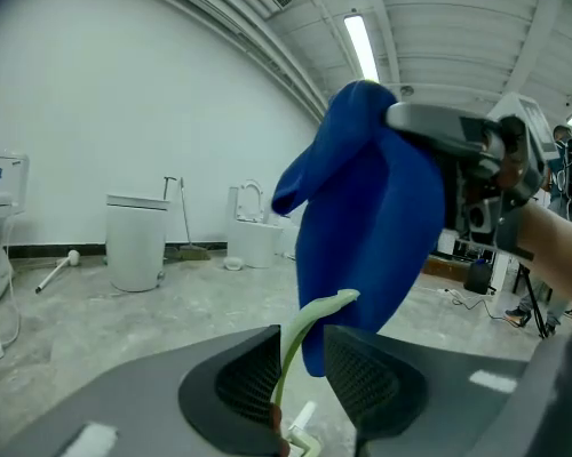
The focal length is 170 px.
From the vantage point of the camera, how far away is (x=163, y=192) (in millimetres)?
1364

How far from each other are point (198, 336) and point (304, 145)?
297.2 centimetres

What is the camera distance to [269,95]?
1.981 m

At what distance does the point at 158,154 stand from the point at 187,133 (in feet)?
1.084

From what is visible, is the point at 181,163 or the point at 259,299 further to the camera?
the point at 181,163

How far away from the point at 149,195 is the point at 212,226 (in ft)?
2.258

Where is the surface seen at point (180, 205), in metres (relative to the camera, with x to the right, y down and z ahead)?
(-0.986, -0.232, 1.503)

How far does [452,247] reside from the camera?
7.115ft

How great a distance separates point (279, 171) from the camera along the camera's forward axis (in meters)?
2.455

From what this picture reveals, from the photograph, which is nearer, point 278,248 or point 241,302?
point 241,302

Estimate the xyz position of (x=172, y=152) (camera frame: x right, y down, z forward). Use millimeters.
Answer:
(-1004, -682, 1351)

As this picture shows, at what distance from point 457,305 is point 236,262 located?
1.878 meters

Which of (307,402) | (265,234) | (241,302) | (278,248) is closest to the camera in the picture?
(307,402)

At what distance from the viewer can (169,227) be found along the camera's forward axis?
4.772ft

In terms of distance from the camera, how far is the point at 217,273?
117.8 centimetres

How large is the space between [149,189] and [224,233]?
89.5cm

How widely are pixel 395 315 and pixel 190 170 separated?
1.992 metres

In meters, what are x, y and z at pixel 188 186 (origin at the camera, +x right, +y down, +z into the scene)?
(-0.924, -0.405, 1.535)

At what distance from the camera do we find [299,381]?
0.386 metres

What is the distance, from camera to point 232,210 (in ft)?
5.063

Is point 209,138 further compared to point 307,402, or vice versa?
point 209,138

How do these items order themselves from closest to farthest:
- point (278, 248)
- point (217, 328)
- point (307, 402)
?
1. point (307, 402)
2. point (217, 328)
3. point (278, 248)

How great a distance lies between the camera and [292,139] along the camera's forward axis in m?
2.523
